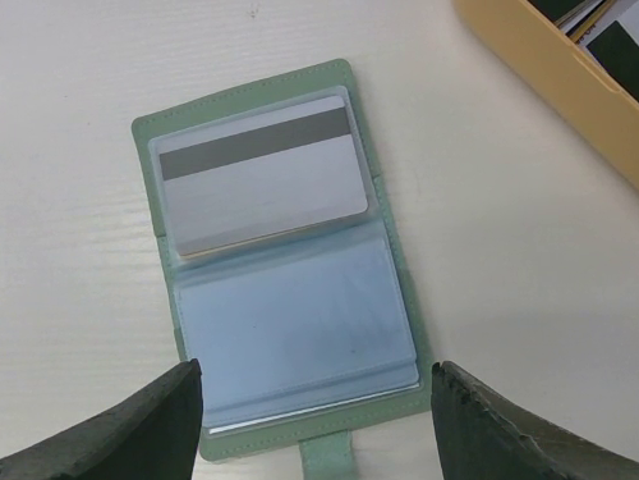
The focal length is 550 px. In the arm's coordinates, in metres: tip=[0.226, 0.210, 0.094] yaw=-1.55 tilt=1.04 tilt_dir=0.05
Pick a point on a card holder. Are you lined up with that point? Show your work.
Card holder: pixel (298, 325)
Going straight down, the gripper lands at: (326, 379)
Gap right in the picture ~ -0.012 m
Gap up in the picture ~ 0.022 m
Picture right, in the arm's axes = (cos(yaw), sin(yaw)) = (cos(-1.55), sin(-1.55)) = (0.021, -1.000)
Picture up, in the arm's axes = (-sin(yaw), cos(yaw)) = (1.000, 0.021)
Move = gap right * picture right + gap up * picture up = -0.012 * (0.021, -1.000) + 0.022 * (1.000, 0.021) = (0.022, 0.012) m
New position = tip + move = (0.226, 0.210) + (0.022, 0.012) = (0.248, 0.222) m
Distance to move = sqrt(0.022**2 + 0.012**2) = 0.025 m
Lined up (within 0.02 m)? 0.025 >= 0.02, so no
